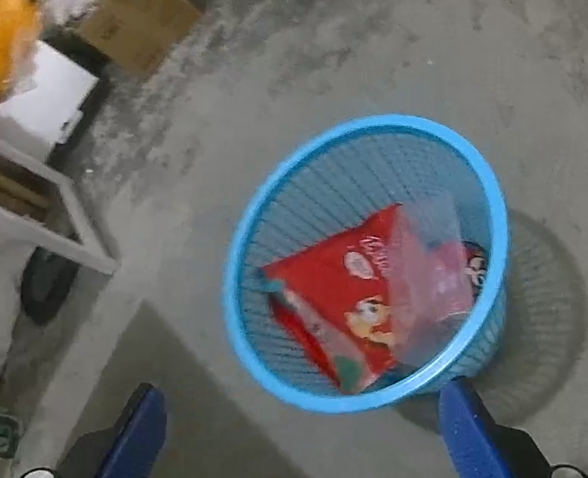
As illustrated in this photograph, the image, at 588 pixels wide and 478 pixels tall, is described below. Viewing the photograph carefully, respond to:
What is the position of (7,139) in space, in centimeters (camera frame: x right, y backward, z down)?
(-98.9, -135.1, -36.2)

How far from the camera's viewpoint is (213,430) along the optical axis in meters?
0.636

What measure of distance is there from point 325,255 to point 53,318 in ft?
3.175

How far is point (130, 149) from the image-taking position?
1160 millimetres

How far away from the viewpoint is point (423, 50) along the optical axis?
688 mm

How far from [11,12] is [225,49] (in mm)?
934

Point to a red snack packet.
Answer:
(342,295)

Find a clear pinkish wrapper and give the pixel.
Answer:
(432, 258)

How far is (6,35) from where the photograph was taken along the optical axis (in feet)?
4.204

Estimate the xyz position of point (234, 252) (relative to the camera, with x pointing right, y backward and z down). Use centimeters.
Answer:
(-5.5, -42.7, 1.2)

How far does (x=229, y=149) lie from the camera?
87.9cm

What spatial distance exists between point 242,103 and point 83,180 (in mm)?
654

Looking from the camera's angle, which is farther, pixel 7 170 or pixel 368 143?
pixel 7 170

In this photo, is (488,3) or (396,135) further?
(488,3)

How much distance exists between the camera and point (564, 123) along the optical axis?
49.8 centimetres

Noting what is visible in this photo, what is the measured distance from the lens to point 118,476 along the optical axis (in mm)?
72

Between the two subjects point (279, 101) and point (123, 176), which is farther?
point (123, 176)

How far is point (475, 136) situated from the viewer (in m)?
0.570

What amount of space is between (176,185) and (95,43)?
0.597m
